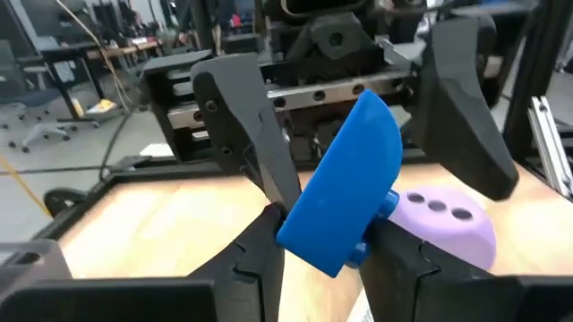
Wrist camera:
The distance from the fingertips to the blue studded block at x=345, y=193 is 1.2in.
